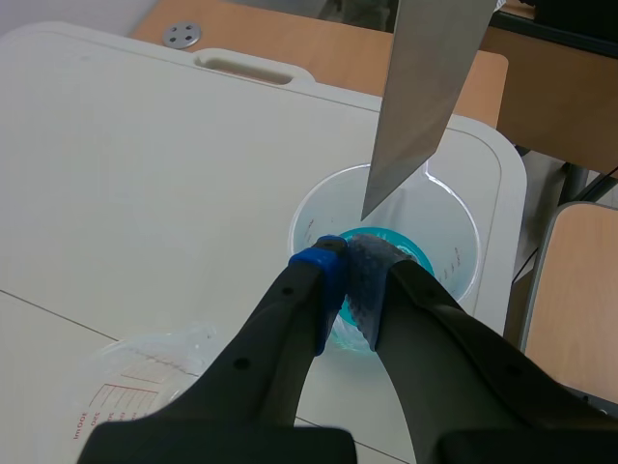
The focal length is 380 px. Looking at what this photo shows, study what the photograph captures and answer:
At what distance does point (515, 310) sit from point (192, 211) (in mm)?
444

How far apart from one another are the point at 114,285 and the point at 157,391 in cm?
8.7

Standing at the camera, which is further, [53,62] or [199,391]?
[53,62]

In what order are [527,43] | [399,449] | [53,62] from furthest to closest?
[527,43], [53,62], [399,449]

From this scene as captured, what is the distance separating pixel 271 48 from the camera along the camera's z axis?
2.281 ft

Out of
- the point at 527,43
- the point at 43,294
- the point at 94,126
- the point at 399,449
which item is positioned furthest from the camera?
the point at 527,43

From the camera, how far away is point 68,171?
0.330 meters

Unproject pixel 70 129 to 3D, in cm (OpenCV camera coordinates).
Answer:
(-22.7, -10.3, 35.1)

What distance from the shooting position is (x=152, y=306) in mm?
272

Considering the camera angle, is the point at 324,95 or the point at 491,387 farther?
the point at 324,95

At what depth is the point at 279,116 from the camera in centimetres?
34.5

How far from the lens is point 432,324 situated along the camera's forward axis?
8.1 cm

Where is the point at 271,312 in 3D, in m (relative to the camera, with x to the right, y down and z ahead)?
(-0.009, 0.016, 0.083)

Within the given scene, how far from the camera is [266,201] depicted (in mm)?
305

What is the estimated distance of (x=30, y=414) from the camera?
9.63 inches

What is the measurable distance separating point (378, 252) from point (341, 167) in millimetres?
213

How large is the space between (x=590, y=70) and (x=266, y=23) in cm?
61.1

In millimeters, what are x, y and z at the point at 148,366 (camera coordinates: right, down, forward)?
(-110, 85, 253)

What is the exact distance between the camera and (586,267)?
479mm

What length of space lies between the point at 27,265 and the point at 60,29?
0.941ft

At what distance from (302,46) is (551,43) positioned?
17.79 inches

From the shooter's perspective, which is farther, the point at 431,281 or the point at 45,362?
the point at 45,362

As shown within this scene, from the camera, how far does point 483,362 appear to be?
67 mm
